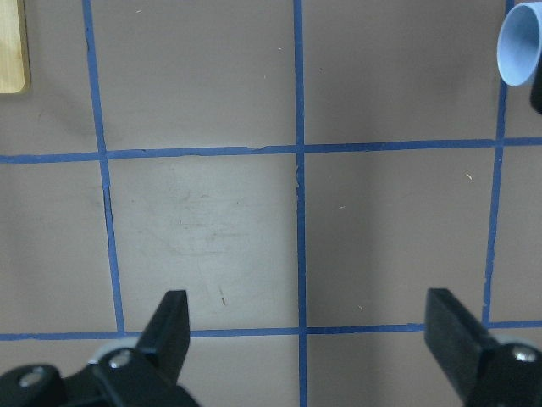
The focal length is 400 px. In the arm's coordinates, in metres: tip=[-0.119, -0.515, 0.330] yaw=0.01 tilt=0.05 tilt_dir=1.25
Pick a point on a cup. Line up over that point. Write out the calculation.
Cup: at (520, 36)
Where the gripper would land: (289, 190)
Offset right in the image: about 0.220 m
Offset up in the image: about 0.157 m
Image right, in the arm's axes = (cos(yaw), sin(yaw)) = (cos(0.01), sin(0.01)) = (1.000, 0.010)
Image up, in the arm's axes = (-sin(yaw), cos(yaw)) = (-0.010, 1.000)
Move = offset right * image right + offset up * image up = 0.220 * (1.000, 0.010) + 0.157 * (-0.010, 1.000) = (0.218, 0.159) m
Target = tip + move = (-0.119, -0.515) + (0.218, 0.159) = (0.099, -0.356) m
Length of the move = sqrt(0.218^2 + 0.159^2) = 0.270 m
Lined up to begin with (within 0.02 m)? 0.270 >= 0.02, so no
